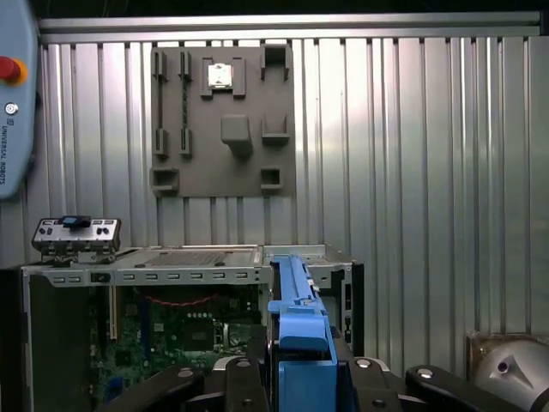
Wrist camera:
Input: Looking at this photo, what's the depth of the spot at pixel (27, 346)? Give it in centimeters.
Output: about 33.3 centimeters
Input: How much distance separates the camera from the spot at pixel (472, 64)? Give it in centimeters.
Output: about 50.9 centimeters
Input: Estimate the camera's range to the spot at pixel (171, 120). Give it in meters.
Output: about 0.489 meters
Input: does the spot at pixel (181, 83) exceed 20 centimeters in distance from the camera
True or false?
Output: true
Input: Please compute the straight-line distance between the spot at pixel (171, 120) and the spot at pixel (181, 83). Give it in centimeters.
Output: about 5.5 centimeters
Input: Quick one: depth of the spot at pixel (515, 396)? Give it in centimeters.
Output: about 45.0 centimeters
